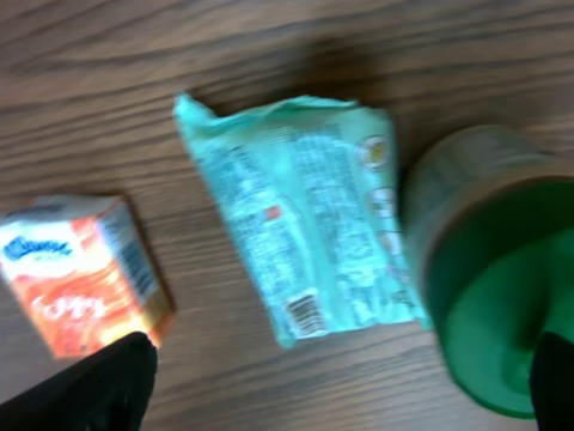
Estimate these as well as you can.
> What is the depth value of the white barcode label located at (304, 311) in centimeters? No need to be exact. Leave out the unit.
18
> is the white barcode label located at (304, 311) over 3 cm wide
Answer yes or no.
No.
